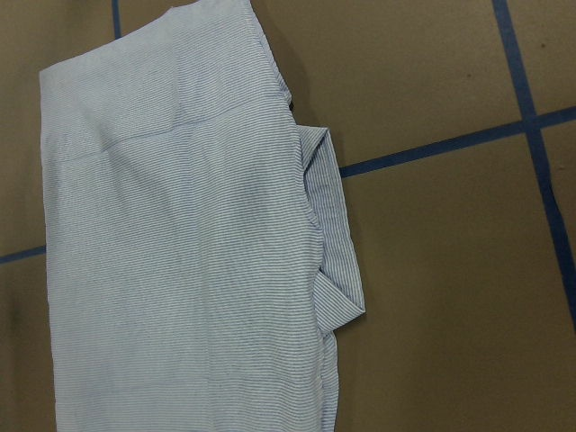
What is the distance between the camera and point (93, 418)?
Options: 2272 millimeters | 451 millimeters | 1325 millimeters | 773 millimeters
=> 451 millimeters
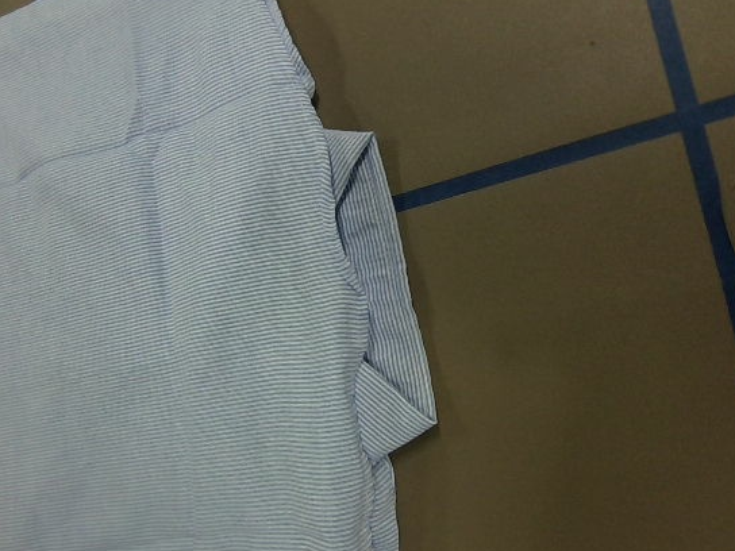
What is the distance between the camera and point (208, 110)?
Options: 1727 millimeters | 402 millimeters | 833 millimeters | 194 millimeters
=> 402 millimeters
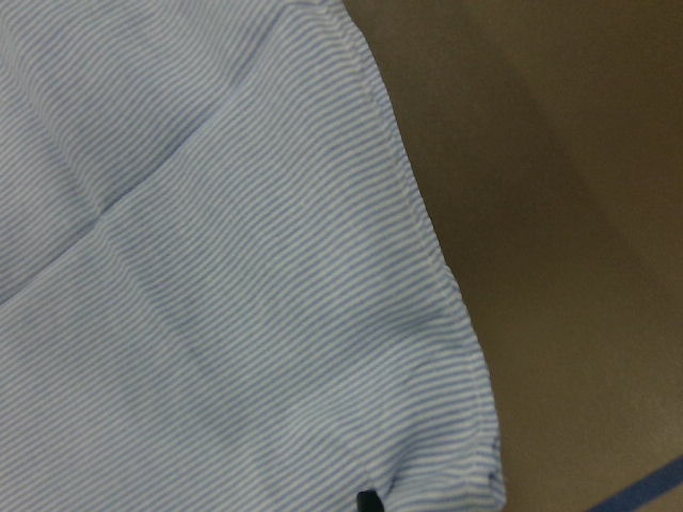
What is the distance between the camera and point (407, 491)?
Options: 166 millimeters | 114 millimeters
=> 166 millimeters
